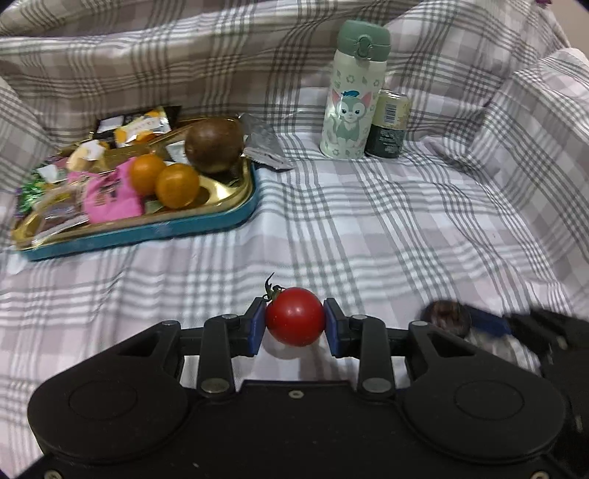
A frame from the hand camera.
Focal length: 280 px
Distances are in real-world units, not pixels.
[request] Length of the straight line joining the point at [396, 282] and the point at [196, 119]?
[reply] Estimated: 334 mm.
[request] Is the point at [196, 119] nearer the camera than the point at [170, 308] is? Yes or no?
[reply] no
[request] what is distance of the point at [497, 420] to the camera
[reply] Close to 38 mm.
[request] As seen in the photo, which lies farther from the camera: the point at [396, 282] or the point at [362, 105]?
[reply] The farther one is the point at [362, 105].
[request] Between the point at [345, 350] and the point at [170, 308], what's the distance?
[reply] approx 151 mm
